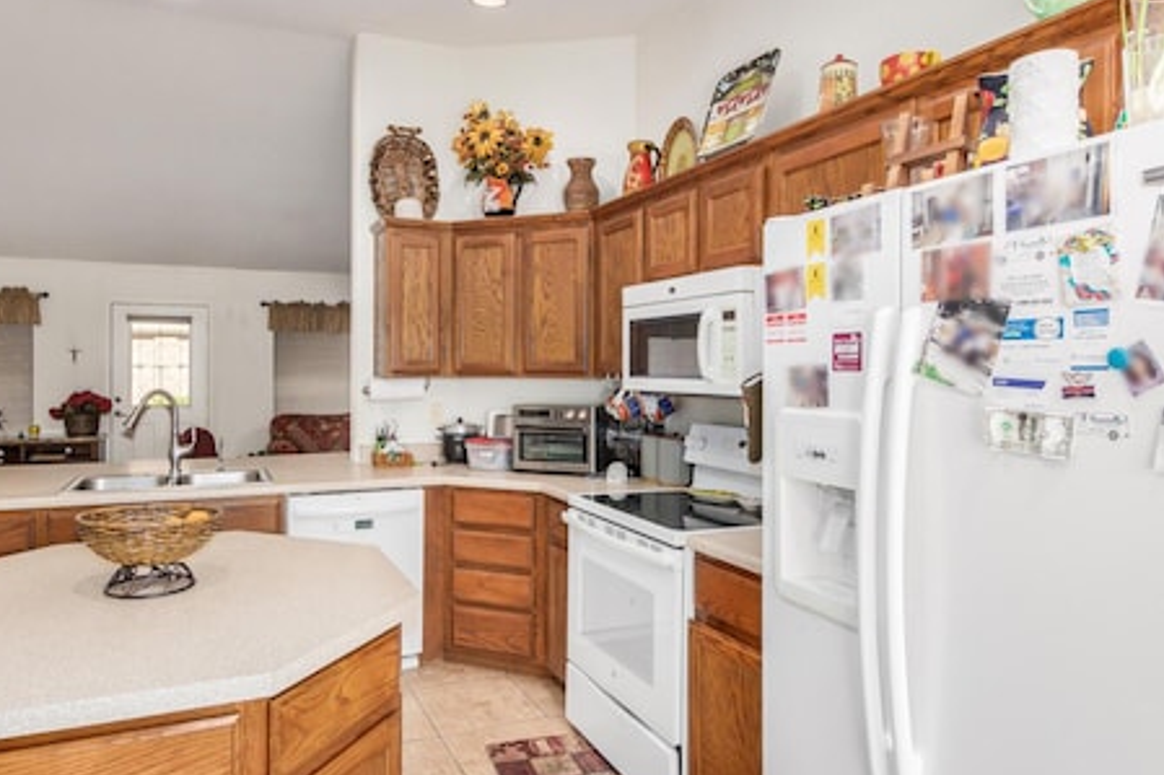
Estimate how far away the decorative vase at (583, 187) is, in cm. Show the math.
Edges: (581, 156), (581, 211)
Physical size ≈ 25.5 cm
Size in the image = 211 − 156 = 55 px
Focal length ≈ 810 px
Distance = focal length × physical size / size in the image = 810 × 25.5 / 55 = 375.5 cm
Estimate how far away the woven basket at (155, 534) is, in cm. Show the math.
Edges: (77, 533), (216, 530)
Physical size ≈ 26.7 cm
Size in the image = √((216 − 77)² + (533 − 530)²) = 139 px
Distance = focal length × physical size / size in the image = 810 × 26.7 / 139 = 155.6 cm
